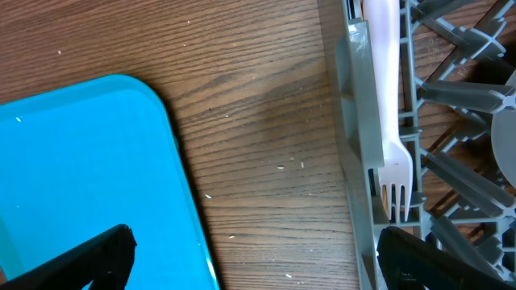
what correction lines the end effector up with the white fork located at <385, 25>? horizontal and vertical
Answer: Just 3.2 inches right and 2.8 inches up.
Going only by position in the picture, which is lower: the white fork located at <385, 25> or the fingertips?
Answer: The fingertips are lower in the picture.
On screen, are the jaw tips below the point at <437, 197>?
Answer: Yes.
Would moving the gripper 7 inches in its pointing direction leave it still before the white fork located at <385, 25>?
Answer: no
